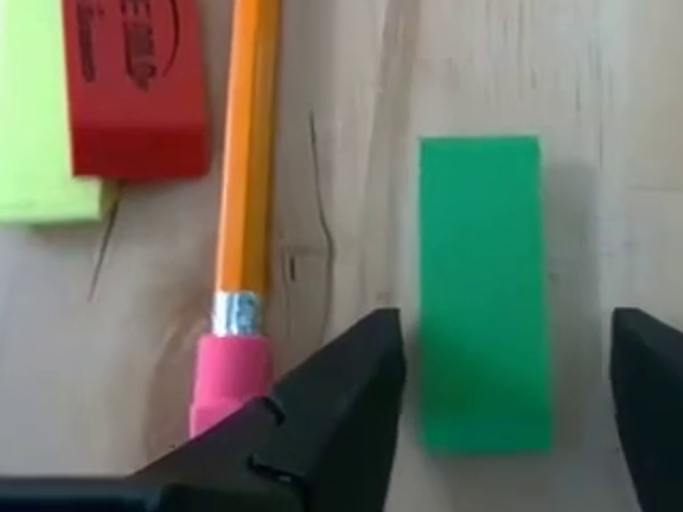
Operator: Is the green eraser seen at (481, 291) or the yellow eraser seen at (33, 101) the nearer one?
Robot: The green eraser is closest.
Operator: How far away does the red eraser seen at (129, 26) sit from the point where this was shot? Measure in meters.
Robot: Looks like 0.111 m.
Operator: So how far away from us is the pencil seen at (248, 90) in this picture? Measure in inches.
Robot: It's 4.4 in away.
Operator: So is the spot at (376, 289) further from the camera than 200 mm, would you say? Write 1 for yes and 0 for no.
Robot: 0
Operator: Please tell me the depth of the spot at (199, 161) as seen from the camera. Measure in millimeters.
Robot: Looks like 114 mm.
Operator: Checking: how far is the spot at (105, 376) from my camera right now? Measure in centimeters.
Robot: 11.8 cm.
